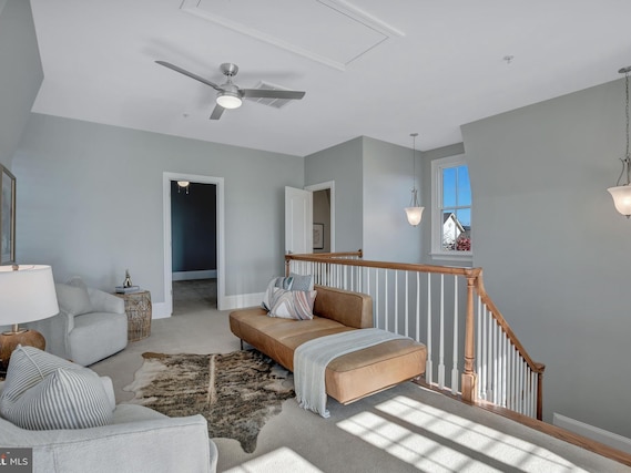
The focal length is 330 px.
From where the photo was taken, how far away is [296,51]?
286 cm

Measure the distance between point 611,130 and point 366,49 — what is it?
9.23 feet

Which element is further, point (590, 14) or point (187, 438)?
point (590, 14)

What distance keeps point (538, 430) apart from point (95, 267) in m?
5.09

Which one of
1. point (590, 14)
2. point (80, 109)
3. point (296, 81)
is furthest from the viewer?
point (80, 109)

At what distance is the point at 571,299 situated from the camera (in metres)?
3.82

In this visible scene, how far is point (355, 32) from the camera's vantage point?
2.62 meters

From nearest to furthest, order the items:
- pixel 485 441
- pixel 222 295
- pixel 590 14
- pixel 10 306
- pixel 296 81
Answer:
pixel 10 306 < pixel 485 441 < pixel 590 14 < pixel 296 81 < pixel 222 295

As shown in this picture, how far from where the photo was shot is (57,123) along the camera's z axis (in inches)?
168

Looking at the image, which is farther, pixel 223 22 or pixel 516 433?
pixel 223 22

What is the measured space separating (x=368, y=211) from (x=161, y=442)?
4.61 meters

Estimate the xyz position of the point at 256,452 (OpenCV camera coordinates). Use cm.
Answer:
(-33, 123, 187)

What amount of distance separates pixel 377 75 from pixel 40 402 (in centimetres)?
347

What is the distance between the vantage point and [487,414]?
2.26 meters

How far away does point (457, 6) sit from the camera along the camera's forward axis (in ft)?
7.64

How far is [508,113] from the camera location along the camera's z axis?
14.2 feet

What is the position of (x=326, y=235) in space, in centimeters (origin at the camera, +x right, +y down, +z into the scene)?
(28, -3, 857)

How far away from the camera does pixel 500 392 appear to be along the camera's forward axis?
3007mm

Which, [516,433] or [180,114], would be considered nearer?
[516,433]

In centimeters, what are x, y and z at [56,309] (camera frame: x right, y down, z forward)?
(-146, 41, 184)

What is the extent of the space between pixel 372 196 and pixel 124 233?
12.4ft

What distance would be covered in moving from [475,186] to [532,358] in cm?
235

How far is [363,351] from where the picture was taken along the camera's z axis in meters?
2.40
